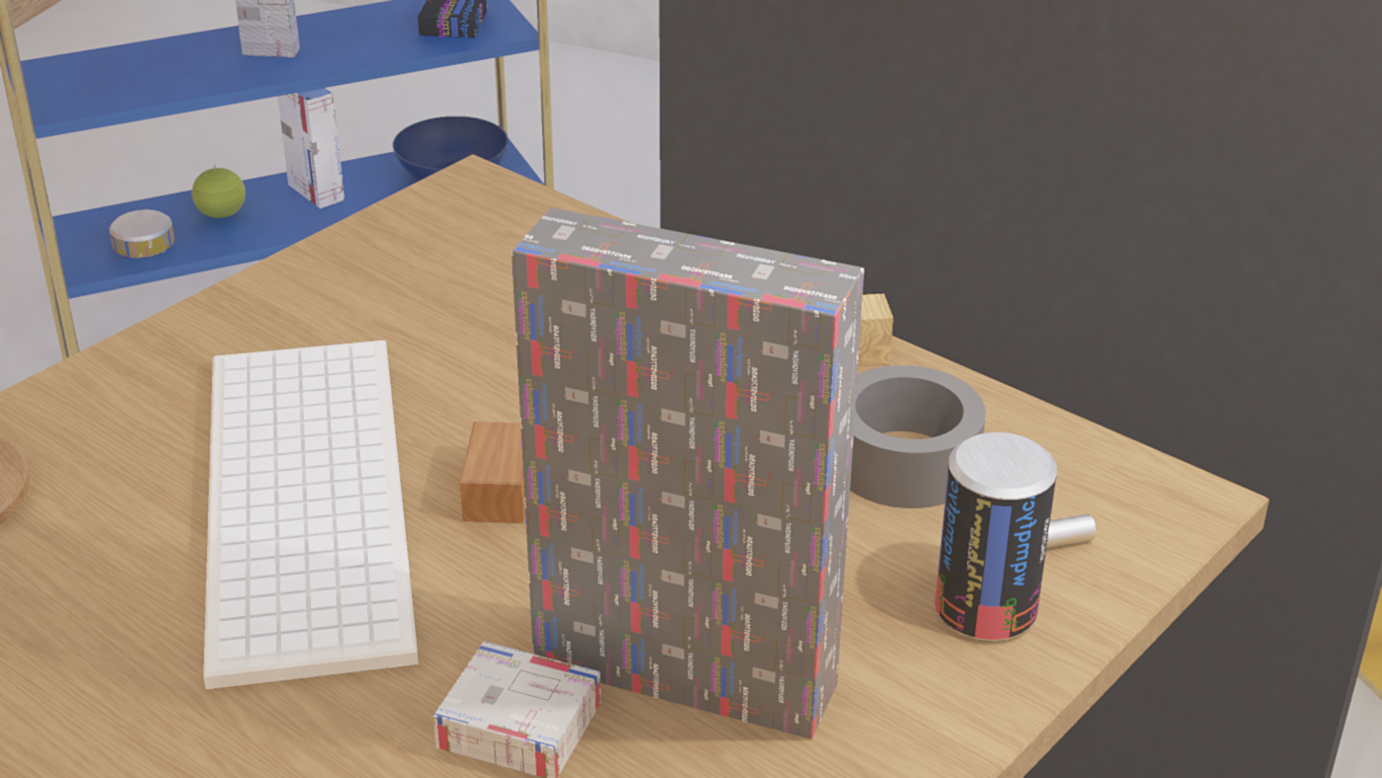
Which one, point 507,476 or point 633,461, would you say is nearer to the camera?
point 633,461

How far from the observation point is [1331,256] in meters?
1.579

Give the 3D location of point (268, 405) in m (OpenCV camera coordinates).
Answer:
(-0.307, 0.012, 1.438)

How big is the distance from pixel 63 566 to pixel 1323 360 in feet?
3.274

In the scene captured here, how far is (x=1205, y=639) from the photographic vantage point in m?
1.843

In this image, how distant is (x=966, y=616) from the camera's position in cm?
124.7

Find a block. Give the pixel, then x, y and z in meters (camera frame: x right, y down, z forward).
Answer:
(875, 331), at (0.139, -0.044, 1.497)

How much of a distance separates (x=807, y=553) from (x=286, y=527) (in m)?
0.399

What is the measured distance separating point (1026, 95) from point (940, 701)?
0.677 meters

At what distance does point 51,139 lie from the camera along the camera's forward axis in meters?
3.624

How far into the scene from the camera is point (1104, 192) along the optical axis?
169.6 centimetres

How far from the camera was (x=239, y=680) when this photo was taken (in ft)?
3.989

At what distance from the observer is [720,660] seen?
117.5 cm

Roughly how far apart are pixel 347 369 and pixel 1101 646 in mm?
590

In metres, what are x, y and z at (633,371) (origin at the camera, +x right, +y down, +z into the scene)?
(-0.032, -0.009, 1.080)

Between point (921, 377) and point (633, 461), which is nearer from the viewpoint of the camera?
point (633, 461)

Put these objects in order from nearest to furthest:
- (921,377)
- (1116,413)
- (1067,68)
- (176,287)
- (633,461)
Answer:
(633,461) → (921,377) → (1067,68) → (1116,413) → (176,287)

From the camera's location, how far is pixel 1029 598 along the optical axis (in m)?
1.243
